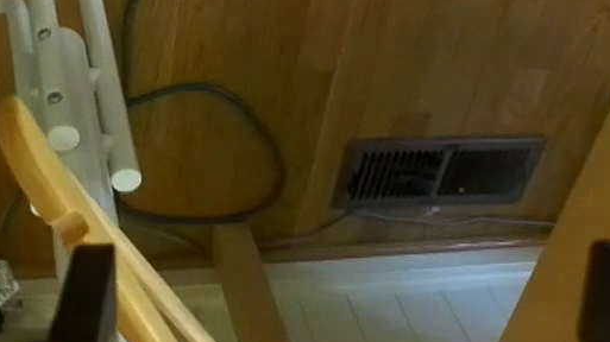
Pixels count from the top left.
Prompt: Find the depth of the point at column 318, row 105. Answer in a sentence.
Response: Its depth is about 1.2 m.

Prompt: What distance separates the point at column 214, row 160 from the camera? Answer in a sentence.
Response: The camera is 1.2 m from the point at column 214, row 160.

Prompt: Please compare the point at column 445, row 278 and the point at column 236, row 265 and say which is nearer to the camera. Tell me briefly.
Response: Should be the point at column 236, row 265.

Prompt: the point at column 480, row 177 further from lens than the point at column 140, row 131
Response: Yes

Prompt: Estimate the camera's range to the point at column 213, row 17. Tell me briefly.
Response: Roughly 1.1 m from the viewpoint.

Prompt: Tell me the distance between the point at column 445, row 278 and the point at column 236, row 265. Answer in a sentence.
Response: It's about 0.4 m.

